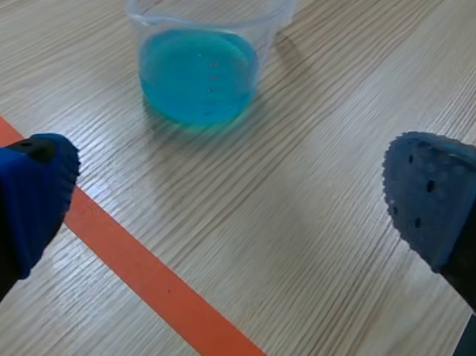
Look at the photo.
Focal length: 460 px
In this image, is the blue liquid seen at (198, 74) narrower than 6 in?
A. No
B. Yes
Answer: B
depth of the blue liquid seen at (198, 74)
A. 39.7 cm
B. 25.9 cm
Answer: B
